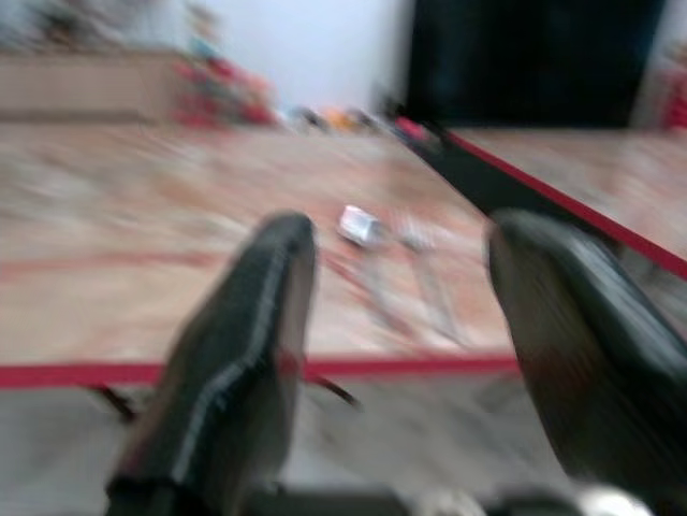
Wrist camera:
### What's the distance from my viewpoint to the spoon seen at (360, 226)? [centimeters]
48.5 centimeters

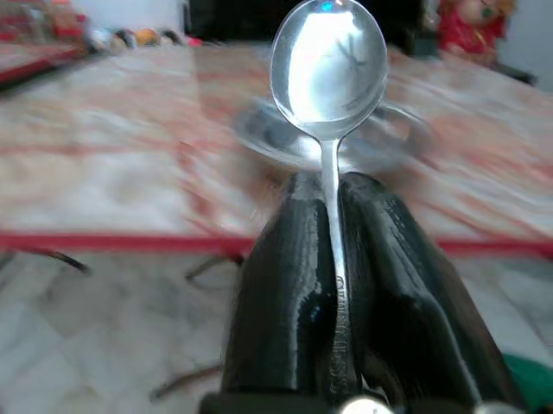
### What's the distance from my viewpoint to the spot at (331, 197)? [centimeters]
9.0 centimeters

